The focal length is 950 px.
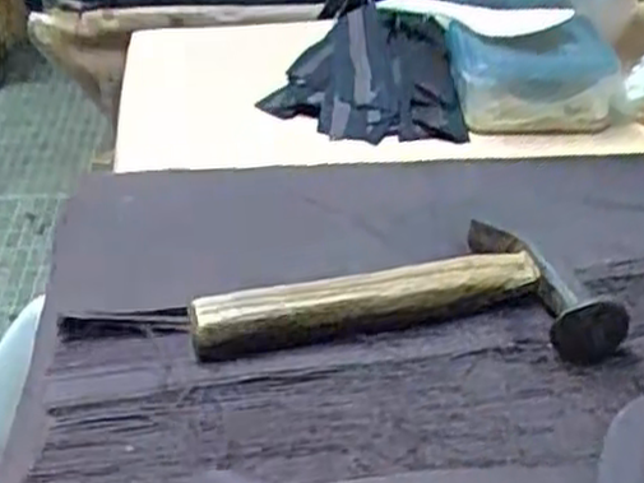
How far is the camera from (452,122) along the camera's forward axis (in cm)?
78.0

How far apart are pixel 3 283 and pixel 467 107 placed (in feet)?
5.491

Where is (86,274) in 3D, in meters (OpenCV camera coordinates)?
(-0.141, 0.020, 0.585)

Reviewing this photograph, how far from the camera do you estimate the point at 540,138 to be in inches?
30.16

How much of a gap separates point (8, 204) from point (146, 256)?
193.6 cm

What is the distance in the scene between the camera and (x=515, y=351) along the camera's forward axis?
1.556 ft

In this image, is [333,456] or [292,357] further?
[292,357]

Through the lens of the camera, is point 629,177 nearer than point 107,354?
No

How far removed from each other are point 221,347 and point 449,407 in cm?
11.3

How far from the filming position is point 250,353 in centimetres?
46.4

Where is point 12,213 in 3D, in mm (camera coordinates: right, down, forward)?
(-729, -67, 2306)

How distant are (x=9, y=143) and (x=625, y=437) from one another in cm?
261.2

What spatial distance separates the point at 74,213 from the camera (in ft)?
1.902

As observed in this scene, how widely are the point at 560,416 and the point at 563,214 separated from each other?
0.160m

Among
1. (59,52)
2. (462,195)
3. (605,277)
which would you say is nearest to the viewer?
(605,277)

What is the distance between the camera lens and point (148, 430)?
423mm

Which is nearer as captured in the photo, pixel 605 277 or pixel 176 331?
pixel 176 331

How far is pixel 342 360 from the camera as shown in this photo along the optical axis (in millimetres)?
466

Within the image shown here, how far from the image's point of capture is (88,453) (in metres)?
0.411

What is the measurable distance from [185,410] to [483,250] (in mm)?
191

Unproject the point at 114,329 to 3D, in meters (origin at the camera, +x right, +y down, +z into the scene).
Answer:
(-0.102, 0.044, 0.479)

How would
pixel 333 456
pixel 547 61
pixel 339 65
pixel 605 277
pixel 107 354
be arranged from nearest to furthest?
pixel 333 456 → pixel 107 354 → pixel 605 277 → pixel 547 61 → pixel 339 65

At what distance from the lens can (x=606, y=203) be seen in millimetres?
572
